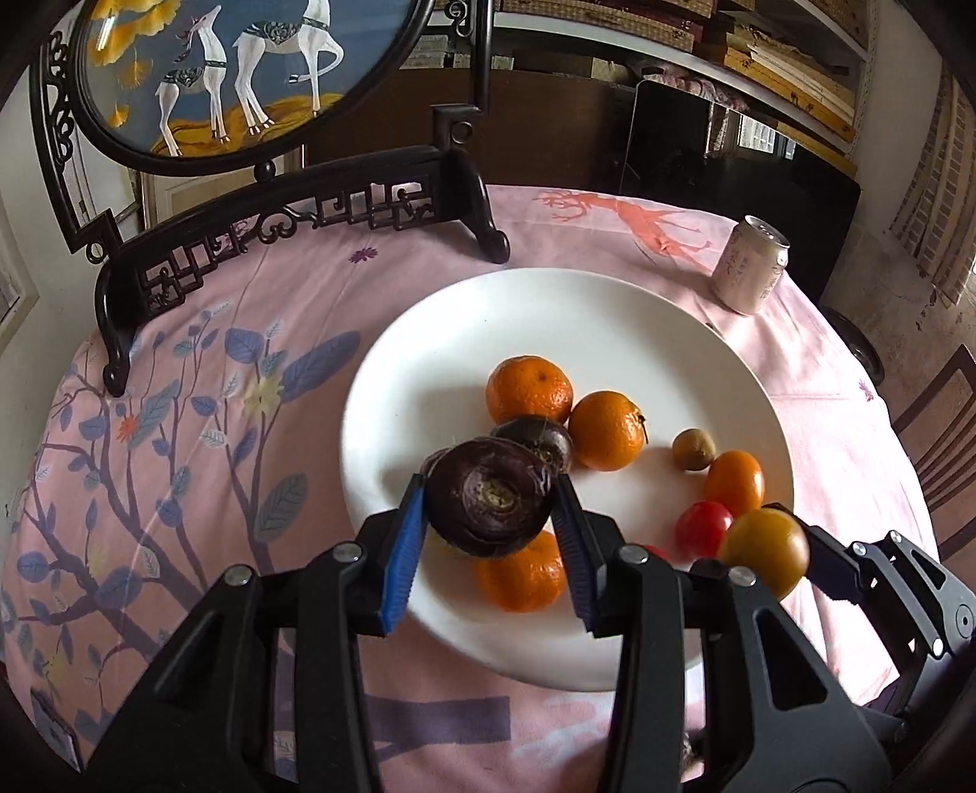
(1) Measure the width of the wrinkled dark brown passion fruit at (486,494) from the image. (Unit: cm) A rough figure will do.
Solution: 4 centimetres.
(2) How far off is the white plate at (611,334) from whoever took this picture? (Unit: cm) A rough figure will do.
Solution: 26 centimetres.
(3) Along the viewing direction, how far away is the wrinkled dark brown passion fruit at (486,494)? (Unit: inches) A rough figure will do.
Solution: 4 inches.
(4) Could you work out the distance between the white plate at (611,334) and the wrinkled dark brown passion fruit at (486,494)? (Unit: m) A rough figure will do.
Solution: 0.18 metres.
